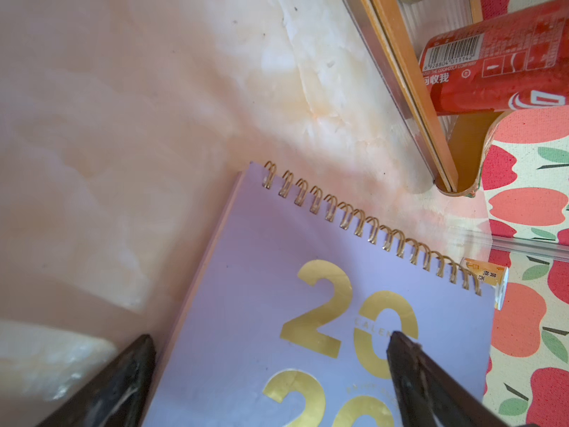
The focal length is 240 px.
[request] How far off is the red can from whoever took this picture?
[reply] Approximately 17.1 centimetres
